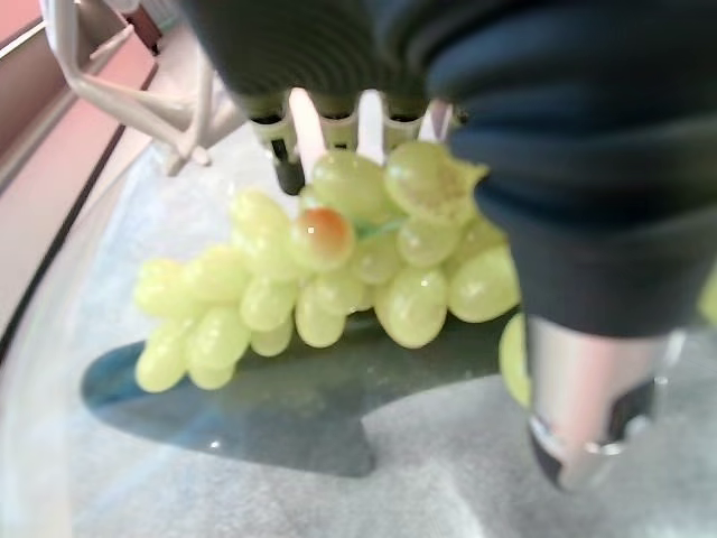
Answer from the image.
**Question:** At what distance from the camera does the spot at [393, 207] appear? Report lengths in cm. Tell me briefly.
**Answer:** About 12.5 cm.

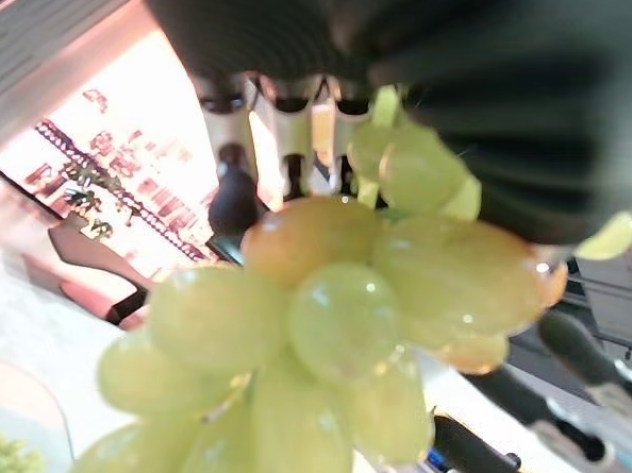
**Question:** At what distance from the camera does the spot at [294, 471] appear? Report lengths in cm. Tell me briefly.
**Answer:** About 6.6 cm.

